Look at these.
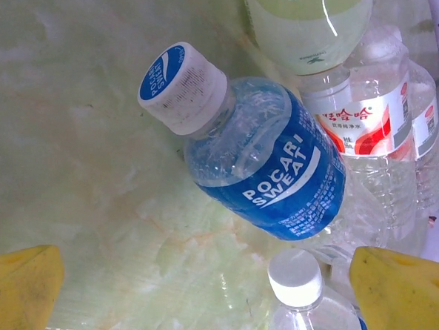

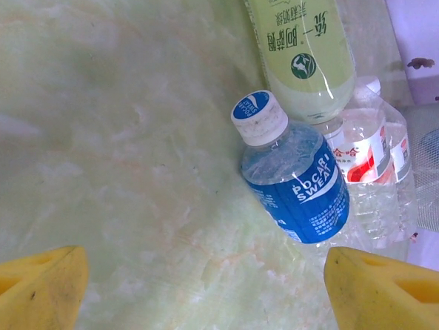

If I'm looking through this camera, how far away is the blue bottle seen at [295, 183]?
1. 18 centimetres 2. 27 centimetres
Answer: 1. 18 centimetres
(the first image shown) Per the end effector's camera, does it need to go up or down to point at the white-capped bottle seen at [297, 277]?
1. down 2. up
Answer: 1. down
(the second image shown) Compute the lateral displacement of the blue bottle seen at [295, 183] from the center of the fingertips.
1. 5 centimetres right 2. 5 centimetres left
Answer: 1. 5 centimetres right
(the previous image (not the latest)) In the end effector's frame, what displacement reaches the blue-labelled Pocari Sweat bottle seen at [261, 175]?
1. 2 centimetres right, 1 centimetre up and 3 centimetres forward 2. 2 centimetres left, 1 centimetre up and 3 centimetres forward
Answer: 1. 2 centimetres right, 1 centimetre up and 3 centimetres forward
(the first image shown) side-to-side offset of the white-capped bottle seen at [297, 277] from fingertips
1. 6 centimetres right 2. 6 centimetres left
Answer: 1. 6 centimetres right
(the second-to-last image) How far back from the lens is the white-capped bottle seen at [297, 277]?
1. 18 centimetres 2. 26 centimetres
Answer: 1. 18 centimetres
